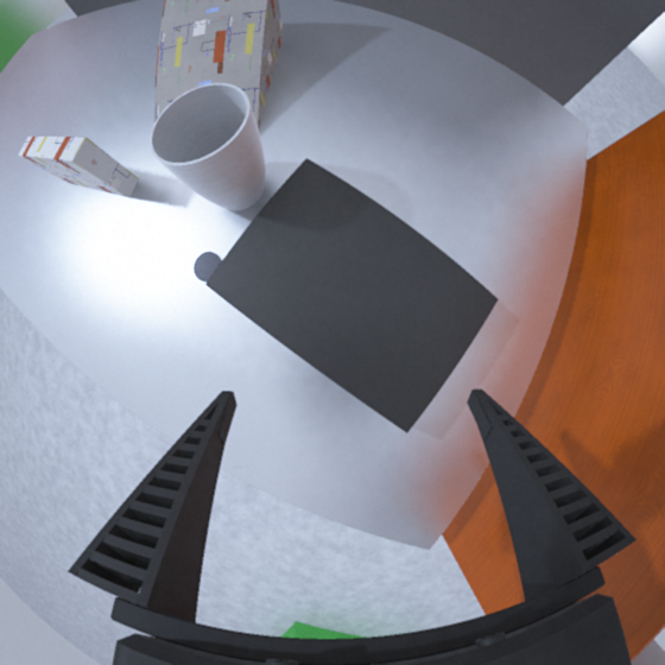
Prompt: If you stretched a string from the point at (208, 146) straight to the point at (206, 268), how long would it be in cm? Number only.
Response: 9.7

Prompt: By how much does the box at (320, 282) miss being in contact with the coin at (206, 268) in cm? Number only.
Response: 0.8

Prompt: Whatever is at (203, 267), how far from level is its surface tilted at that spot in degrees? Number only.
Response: 0

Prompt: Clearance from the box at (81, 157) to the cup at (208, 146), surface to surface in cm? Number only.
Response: 7.9

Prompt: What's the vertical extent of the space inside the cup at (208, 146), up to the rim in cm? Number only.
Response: 8.8

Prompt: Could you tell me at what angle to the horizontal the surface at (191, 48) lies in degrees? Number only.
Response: 32

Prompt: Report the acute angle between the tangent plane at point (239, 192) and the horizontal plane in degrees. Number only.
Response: 83

